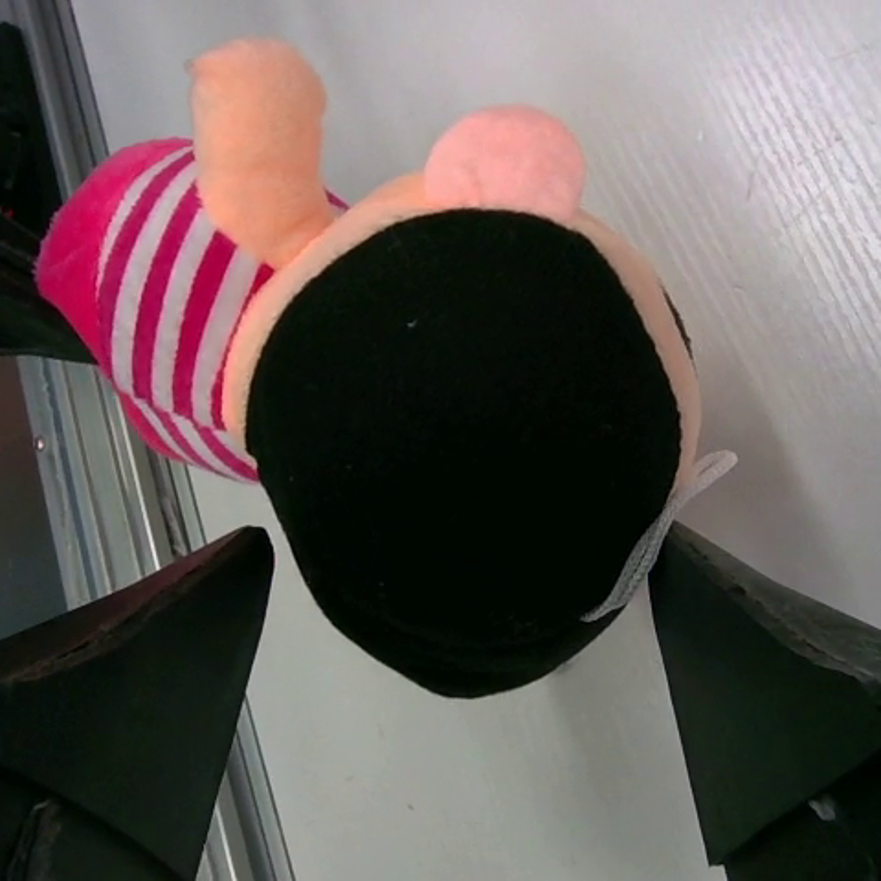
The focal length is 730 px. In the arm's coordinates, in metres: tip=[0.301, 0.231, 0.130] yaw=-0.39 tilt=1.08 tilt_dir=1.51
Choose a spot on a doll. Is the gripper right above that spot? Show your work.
Doll: at (445, 366)
Where the gripper would land: (457, 539)
Error right in the image ≈ 0.020 m
Error up in the image ≈ 0.027 m
Image right, in the arm's axes = (cos(yaw), sin(yaw)) = (cos(-0.39), sin(-0.39)) = (0.925, -0.380)
Image up, in the arm's axes = (-sin(yaw), cos(yaw)) = (0.380, 0.925)
Move = error right × image right + error up × image up = 0.020 × (0.925, -0.380) + 0.027 × (0.380, 0.925) = (0.029, 0.017) m
Goal = tip + move = (0.301, 0.231) + (0.029, 0.017) = (0.330, 0.248) m
Distance to move = √(0.029² + 0.017²) = 0.034 m
Lined up (within 0.02 m)? 0.034 ≥ 0.02, so no
